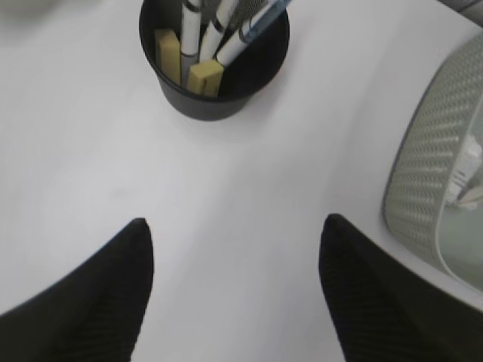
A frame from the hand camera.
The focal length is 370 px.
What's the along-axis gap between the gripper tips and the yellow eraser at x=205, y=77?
Approximately 15.1 centimeters
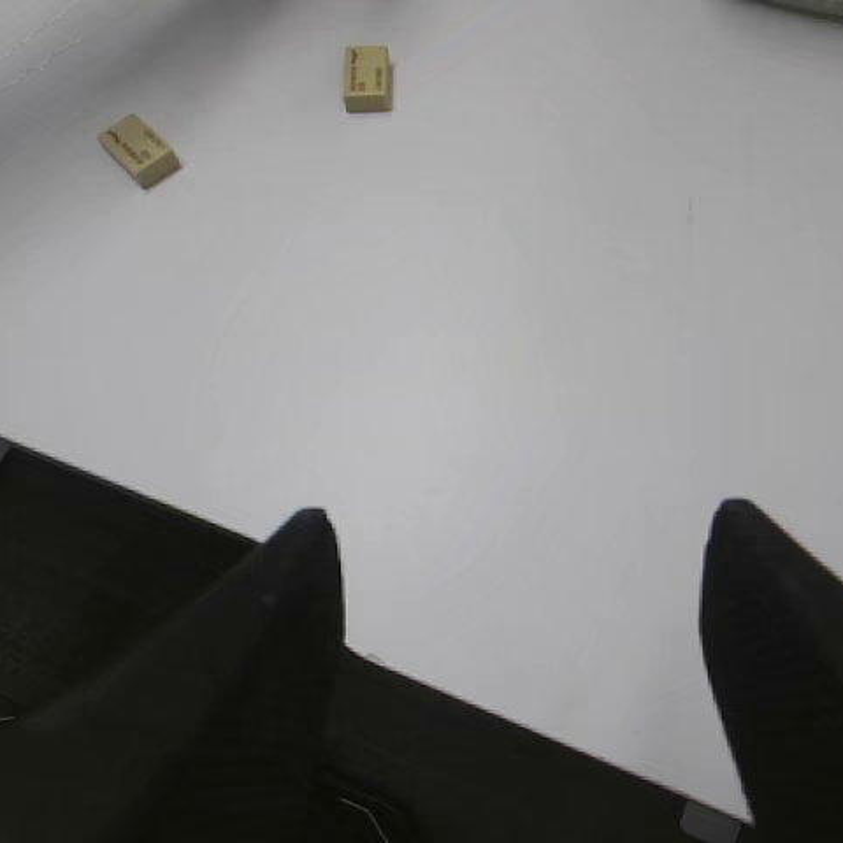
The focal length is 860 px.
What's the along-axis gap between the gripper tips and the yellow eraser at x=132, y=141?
Approximately 31.7 centimeters
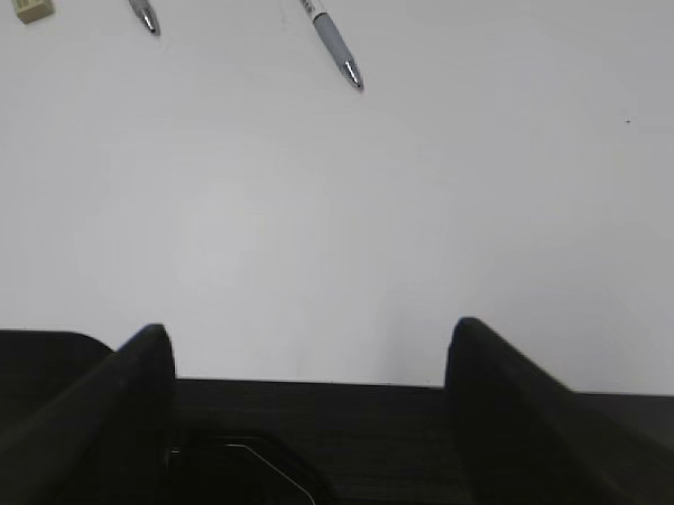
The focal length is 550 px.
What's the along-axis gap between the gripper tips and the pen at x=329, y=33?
Approximately 27.4 centimeters
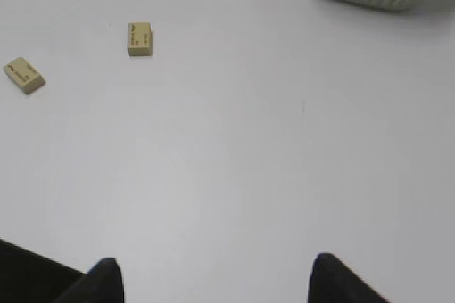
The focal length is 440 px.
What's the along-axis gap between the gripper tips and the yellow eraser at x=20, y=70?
Approximately 31.7 centimeters
